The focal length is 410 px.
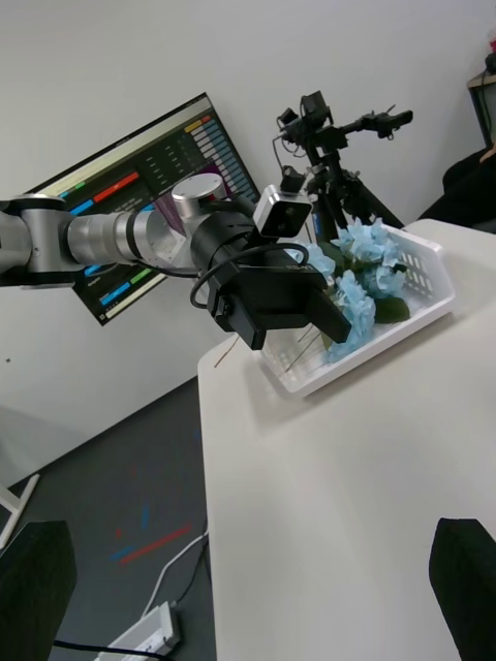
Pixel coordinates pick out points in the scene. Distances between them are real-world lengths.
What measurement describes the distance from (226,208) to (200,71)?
1967mm

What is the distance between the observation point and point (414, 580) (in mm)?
407

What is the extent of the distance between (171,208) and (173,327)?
0.827 m

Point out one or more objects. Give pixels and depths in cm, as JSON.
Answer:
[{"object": "blue flowers", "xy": [362, 275], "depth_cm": 78.8}]

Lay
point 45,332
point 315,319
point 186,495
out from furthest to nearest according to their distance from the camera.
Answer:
point 45,332
point 186,495
point 315,319

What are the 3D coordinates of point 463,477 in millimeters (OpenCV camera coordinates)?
(255, 169, 465)

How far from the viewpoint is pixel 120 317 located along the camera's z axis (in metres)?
2.465

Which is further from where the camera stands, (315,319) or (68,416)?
(68,416)

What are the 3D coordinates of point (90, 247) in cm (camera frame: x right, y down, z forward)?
(-22.2, -12.4, 59.1)

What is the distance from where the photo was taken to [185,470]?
2.040 meters

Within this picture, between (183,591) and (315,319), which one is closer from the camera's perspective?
(315,319)

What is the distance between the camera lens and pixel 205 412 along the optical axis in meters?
0.897

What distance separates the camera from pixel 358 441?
594 millimetres

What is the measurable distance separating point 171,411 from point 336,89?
82.73 inches

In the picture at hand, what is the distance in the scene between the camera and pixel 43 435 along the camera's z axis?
2.789 metres

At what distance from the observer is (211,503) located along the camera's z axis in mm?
660

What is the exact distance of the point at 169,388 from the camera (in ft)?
9.036

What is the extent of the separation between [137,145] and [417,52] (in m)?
1.575
